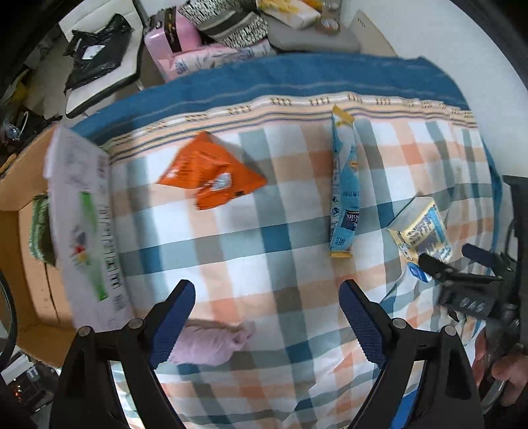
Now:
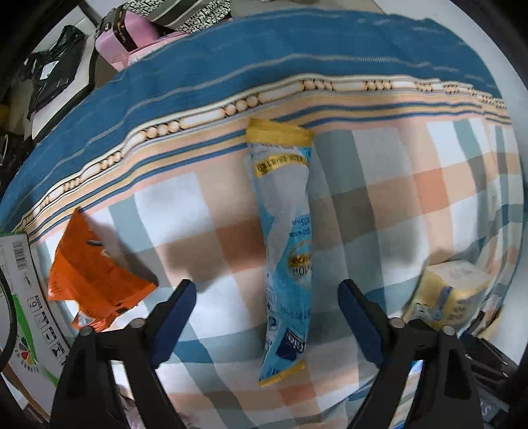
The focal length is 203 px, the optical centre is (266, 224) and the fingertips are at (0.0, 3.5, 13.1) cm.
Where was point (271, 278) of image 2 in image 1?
[338, 178]
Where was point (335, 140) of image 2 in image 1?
[362, 123]
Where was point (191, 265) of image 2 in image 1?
[293, 170]
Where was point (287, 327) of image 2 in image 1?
[346, 209]
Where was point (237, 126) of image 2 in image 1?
[318, 110]
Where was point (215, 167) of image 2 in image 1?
[309, 125]
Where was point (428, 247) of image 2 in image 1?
[413, 184]
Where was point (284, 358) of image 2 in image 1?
[346, 228]
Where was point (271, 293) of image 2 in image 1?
[337, 188]
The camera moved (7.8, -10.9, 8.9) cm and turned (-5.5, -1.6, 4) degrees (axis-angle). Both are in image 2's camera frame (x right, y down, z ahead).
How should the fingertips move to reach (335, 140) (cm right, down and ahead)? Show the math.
Same point in image 1: (362, 123)
Lens distortion: too large to triangulate
Depth ≈ 11.3 cm
Right of the camera ≈ 4.3 cm
Down from the camera ≈ -5.2 cm
Offset = (right, down, depth) - fingertips = (4.3, -5.2, 11.3) - (0.0, 3.5, 13.1) = (4.3, -8.7, -1.8) cm
Would the fingertips close on that exact spot? no
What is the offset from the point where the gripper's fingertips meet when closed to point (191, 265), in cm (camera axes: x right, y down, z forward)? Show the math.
Same point in image 1: (293, 170)
Lens distortion: small
Without the rotation = (293, 170) rotated by (5.5, 1.6, -4) degrees = (295, 146)
Shift in y = 146 - 265 = -119 px
Pixels from centre = 146 - 224 = -78 px
Depth = (focal length · move down - pixels from centre · move ahead) / shift = (203 · (-10.9) - (-78) · 8.9) / (-119) = (-2212.7 - (-694.2)) / (-119) = -1518.5 / (-119) = 12.8 cm
Right of the camera ≈ -5.0 cm
Down from the camera ≈ 2.7 cm
Offset = (right, down, depth) - fingertips = (-5.0, 2.7, 12.8) - (0.0, 3.5, 13.1) = (-5.0, -0.8, -0.3) cm
Would the fingertips close on that exact spot? maybe
